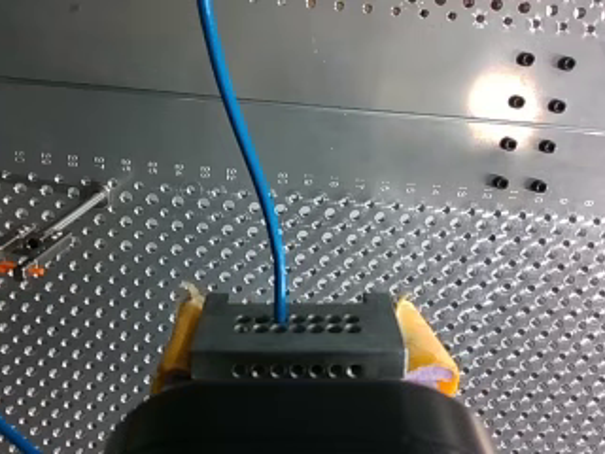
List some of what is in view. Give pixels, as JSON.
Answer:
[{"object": "cable", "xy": [250, 159]}]

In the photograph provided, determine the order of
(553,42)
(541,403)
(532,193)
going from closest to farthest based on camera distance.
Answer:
(553,42) → (532,193) → (541,403)

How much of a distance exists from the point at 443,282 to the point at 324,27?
0.22 metres

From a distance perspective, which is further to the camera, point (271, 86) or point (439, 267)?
point (439, 267)

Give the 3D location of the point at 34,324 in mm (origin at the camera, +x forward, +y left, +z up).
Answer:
(467, 222, -81)

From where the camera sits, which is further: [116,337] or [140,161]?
[116,337]

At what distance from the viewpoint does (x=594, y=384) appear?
1.645 feet

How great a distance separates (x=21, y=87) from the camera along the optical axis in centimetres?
41.3

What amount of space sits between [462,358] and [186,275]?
24.4 centimetres

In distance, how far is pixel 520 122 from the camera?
43.4 centimetres

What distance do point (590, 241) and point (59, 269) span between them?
1.399 ft

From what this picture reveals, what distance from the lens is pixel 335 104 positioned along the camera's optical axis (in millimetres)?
425

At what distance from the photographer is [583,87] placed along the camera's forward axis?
428 mm

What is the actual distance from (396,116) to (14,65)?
0.916 ft

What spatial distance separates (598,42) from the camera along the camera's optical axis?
0.42m

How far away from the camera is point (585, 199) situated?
0.45m

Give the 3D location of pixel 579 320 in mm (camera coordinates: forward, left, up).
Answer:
(483, -232, -79)

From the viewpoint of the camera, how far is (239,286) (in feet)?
1.53
